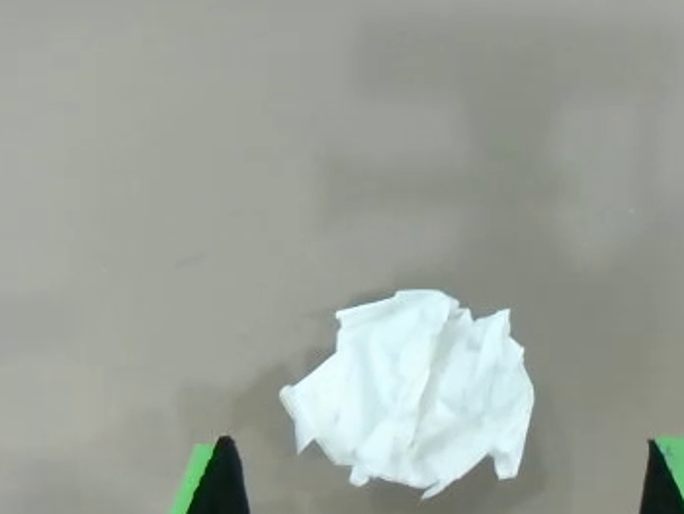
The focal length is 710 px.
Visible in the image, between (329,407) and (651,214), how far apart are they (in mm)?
88

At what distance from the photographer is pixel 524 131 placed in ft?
0.53

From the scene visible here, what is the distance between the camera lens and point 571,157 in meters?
0.16

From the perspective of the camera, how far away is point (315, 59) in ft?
0.56

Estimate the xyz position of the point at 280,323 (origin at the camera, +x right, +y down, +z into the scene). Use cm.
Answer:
(-1.6, 1.7, 17.9)

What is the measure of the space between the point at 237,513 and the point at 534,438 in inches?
3.07

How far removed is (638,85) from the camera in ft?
0.51

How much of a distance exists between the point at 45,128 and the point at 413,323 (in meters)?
0.12

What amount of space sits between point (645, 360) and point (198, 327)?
4.48 inches

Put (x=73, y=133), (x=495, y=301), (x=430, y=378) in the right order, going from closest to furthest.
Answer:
(x=430, y=378) → (x=495, y=301) → (x=73, y=133)

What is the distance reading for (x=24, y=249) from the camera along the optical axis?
0.19 metres

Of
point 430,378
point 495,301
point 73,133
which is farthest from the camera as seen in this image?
point 73,133

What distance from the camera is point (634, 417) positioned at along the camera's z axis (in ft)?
0.53

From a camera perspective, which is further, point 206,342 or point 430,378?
point 206,342

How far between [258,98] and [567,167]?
0.255 feet

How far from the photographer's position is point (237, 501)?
132 millimetres

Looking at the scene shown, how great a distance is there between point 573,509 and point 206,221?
0.12m

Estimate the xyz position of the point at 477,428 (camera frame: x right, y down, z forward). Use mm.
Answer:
(27, 35, 141)

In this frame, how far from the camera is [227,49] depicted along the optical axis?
176 millimetres

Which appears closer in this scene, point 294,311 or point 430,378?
point 430,378

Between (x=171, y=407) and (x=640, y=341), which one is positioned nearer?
(x=640, y=341)

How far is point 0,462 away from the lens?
20.3 centimetres

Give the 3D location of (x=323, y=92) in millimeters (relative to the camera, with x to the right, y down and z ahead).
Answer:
(-5, -40, 171)
